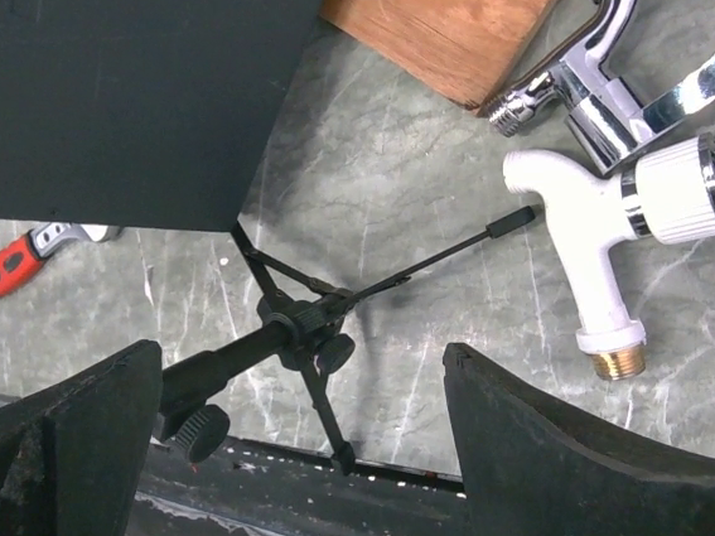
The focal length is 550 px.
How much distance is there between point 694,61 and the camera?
0.738 ft

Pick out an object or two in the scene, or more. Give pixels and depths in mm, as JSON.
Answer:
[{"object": "white tap", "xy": [647, 206], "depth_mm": 214}, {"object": "chrome tap", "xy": [610, 93], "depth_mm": 221}]

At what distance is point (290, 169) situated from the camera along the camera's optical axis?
1.078ft

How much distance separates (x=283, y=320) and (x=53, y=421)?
0.593 feet

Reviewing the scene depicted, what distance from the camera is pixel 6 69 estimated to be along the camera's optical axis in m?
0.205

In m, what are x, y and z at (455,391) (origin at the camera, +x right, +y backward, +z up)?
(0.023, -0.133, -0.030)

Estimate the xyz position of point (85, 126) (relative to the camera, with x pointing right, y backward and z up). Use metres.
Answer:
(-0.121, -0.236, 0.063)

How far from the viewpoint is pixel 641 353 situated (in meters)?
0.242

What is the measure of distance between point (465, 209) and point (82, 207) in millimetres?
190

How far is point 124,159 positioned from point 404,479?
0.798ft

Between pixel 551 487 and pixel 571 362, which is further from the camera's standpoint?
pixel 571 362

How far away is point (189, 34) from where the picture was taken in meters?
0.238

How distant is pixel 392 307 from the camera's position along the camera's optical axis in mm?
315

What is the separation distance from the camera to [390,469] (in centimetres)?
34.0

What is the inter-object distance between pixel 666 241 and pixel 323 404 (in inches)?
7.35

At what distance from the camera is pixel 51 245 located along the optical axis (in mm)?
451

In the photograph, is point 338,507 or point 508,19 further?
point 338,507
